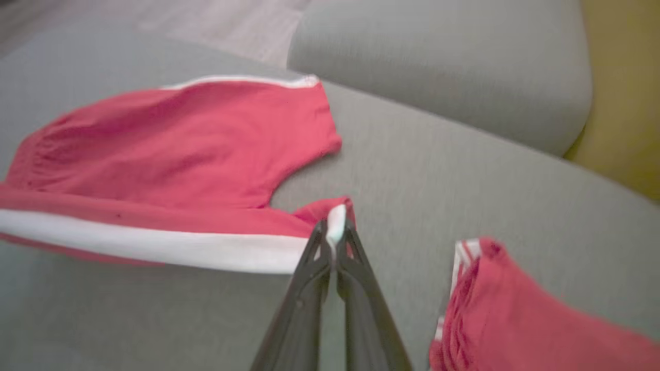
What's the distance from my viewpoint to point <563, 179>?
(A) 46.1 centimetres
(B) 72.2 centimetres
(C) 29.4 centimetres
C
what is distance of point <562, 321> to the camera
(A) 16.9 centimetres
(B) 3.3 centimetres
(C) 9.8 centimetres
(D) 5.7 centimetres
A
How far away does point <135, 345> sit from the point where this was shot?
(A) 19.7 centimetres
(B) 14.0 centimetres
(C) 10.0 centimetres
A
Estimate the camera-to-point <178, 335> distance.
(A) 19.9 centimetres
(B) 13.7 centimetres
A
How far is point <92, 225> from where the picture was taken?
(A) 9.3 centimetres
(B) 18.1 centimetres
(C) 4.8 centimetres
B
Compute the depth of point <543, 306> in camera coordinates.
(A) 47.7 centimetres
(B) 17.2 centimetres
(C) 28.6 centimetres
B
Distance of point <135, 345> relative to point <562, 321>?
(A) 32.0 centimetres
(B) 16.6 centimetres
A
